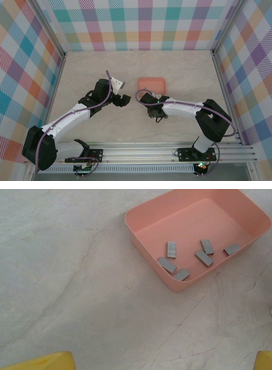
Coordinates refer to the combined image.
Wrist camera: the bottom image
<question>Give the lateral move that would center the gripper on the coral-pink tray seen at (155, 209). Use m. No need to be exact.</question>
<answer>0.01 meters left.</answer>
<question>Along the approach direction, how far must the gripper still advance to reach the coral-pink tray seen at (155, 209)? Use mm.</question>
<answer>About 251 millimeters.</answer>
